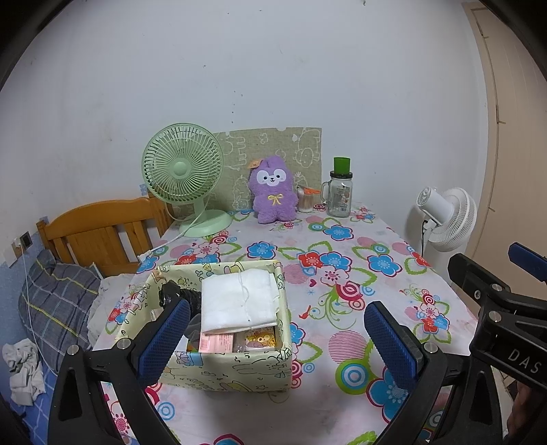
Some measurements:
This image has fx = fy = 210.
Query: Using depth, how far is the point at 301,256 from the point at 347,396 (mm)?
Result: 320
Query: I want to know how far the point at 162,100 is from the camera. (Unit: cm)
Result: 53.3
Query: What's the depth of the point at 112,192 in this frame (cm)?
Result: 64.7
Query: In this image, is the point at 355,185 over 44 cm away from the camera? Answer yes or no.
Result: Yes
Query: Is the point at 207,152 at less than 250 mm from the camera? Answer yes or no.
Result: No
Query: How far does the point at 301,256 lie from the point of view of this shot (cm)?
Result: 47.3
